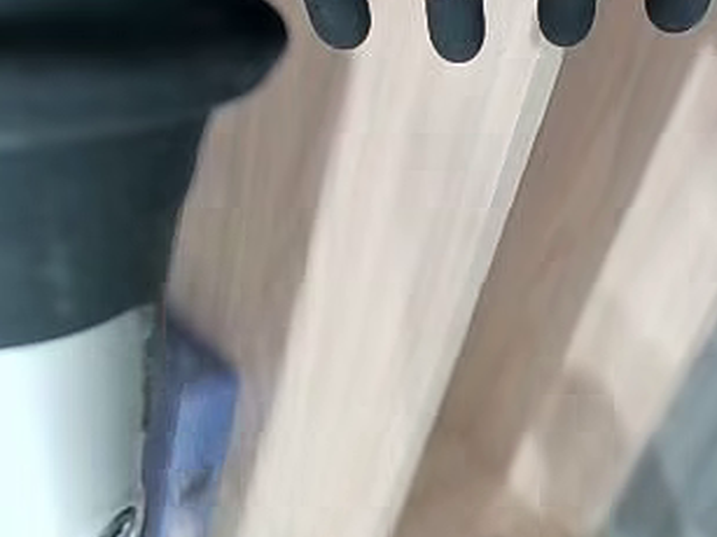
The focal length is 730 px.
I need to know: is point column 290, row 349 over 200 mm from the camera?
Answer: Yes
What's the z-distance of point column 638, row 215 from the camera? Use mm.
Answer: Roughly 647 mm
How far do you reckon point column 456, row 185 is from point column 246, row 500? Use mm.
Answer: Roughly 252 mm
Say which is nearer to the lens: point column 272, row 519 or point column 456, row 185.
Answer: Point column 456, row 185
What's the z-distance of point column 692, row 50 from the camera? Use mm.
Answer: Roughly 570 mm
Work out how far point column 227, row 514 is from the camera's viewpoint. Use mm.
Answer: Roughly 452 mm
depth from camera for point column 246, row 500
Use mm.
Answer: Roughly 435 mm
